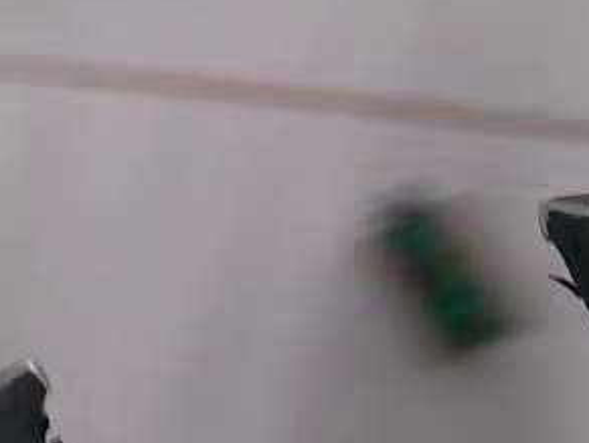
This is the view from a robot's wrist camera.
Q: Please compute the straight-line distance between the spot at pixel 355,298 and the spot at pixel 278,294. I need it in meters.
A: roughly 0.020 m
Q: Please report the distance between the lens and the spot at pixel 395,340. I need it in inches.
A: About 8.0 in.
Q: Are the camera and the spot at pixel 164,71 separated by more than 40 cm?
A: No.
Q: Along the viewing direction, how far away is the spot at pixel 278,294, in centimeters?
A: Estimated at 21.2 cm.
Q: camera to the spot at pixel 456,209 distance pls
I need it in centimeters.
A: Looks like 22.2 cm.
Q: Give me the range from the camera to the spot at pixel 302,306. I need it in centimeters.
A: Its depth is about 21.0 cm.
